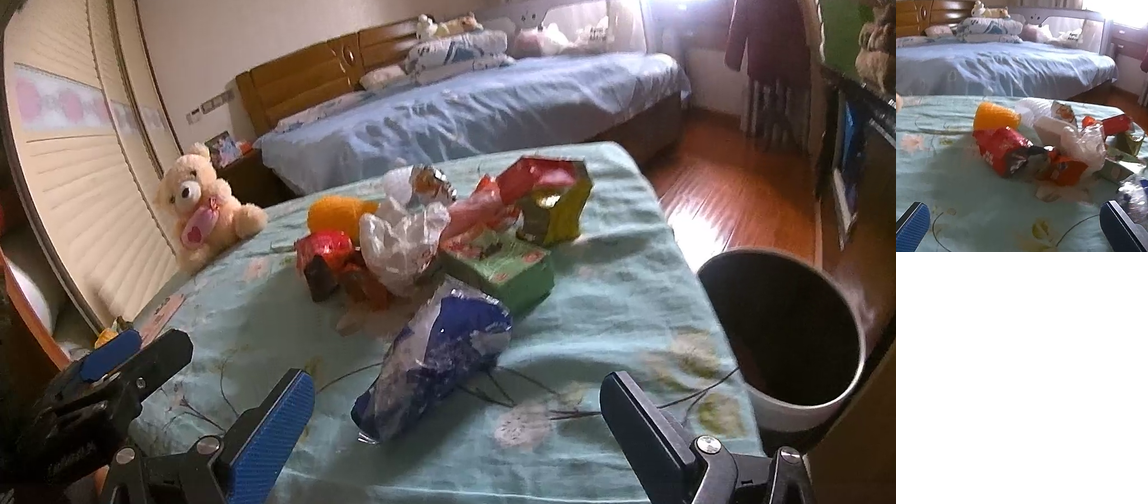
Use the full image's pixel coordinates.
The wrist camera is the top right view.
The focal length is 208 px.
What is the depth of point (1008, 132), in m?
0.285
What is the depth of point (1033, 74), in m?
0.791
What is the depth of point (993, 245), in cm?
18.9
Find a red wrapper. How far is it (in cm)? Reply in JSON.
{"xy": [1003, 148], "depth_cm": 27.3}
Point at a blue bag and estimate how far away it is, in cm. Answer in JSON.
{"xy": [1139, 196], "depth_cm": 19.4}
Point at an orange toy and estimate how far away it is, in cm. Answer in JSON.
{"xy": [994, 116], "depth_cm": 33.9}
